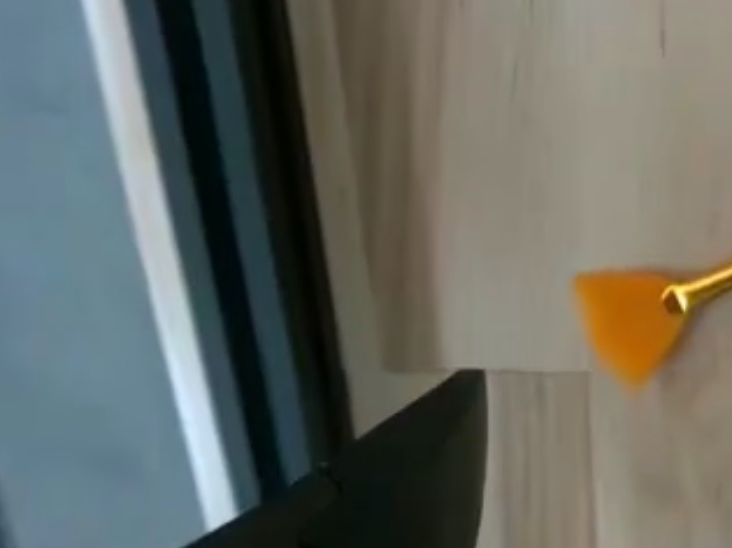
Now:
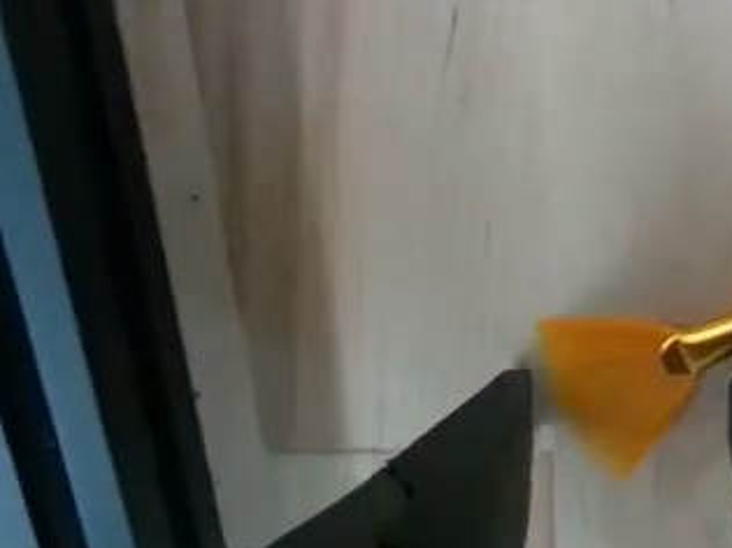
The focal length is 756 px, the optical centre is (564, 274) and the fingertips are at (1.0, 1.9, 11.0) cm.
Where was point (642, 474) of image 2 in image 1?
[651, 389]
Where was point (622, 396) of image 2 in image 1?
[632, 330]
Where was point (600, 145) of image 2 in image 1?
[616, 149]
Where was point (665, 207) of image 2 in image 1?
[662, 192]
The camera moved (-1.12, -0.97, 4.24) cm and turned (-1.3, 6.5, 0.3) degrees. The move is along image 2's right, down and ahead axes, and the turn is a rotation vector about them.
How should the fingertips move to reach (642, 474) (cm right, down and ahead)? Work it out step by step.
In image 1: (651, 389)
Lens distortion: small
Without the rotation = (651, 389) rotated by (1.3, -6.5, -0.3) degrees = (565, 371)
Shift in y = 371 − 474 = -103 px
Pixels from centre = 371 − 274 = 97 px
Depth = (focal length × move down − pixels from centre × move ahead) ÷ shift = (756 × (-0.97) − 97 × 4.24) ÷ (-103) = (-733.32 − 411.28) ÷ (-103) = -1144.6 ÷ (-103) = 11.1 cm
Right of the camera = (x − centre x) × depth ÷ focal length = (642 − 564) × 11.1 ÷ 756 = 1.1 cm
Down from the camera = (y − centre y) × depth ÷ focal length = (474 − 274) × 11.1 ÷ 756 = 2.9 cm
Offset = (right, down, depth) − fingertips = (1.1, 2.9, 11.1) − (1.0, 1.9, 11.0) = (0.1, 1.0, 0.1) cm
Between the fingers? maybe
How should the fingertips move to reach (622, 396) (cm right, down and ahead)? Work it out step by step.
In image 1: (632, 330)
Lens distortion: small
Without the rotation = (632, 330) rotated by (1.3, -6.5, -0.3) degrees = (546, 312)
Shift in y = 312 − 396 = -84 px
Pixels from centre = 312 − 274 = 38 px
Depth = (focal length × move down − pixels from centre × move ahead) ÷ shift = (756 × (-0.97) − 38 × 4.24) ÷ (-84) = (-733.32 − 161.12) ÷ (-84) = -894.44 ÷ (-84) = 10.6 cm
Right of the camera = (x − centre x) × depth ÷ focal length = (622 − 564) × 10.6 ÷ 756 = 0.8 cm
Down from the camera = (y − centre y) × depth ÷ focal length = (396 − 274) × 10.6 ÷ 756 = 1.7 cm
Offset = (right, down, depth) − fingertips = (0.8, 1.7, 10.6) − (1.0, 1.9, 11.0) = (-0.2, -0.2, -0.4) cm
Between the fingers? yes
